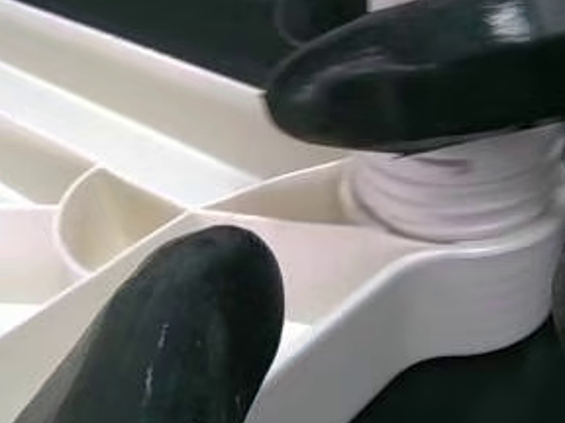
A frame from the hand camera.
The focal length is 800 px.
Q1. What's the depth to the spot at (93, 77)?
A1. 25.5 cm.

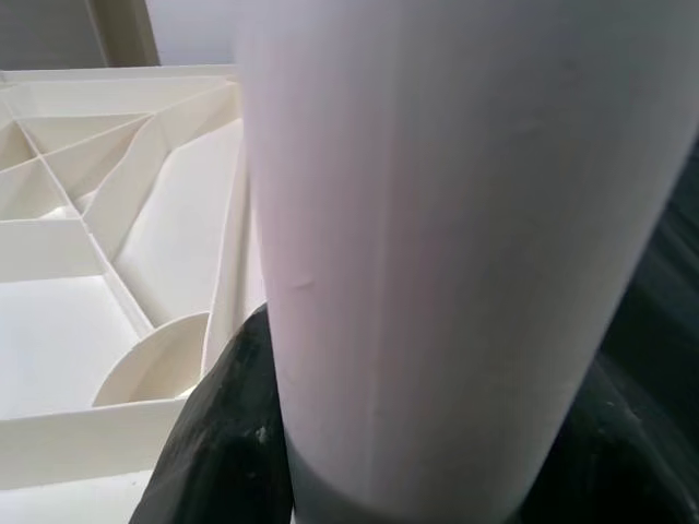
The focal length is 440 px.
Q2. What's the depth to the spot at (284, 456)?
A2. 6.2 cm.

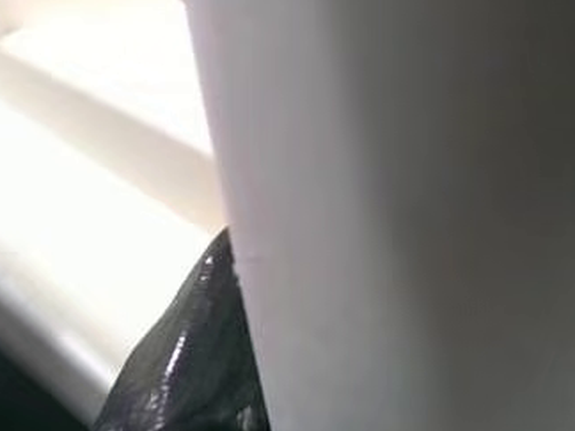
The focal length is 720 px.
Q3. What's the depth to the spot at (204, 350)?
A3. 6.6 cm.

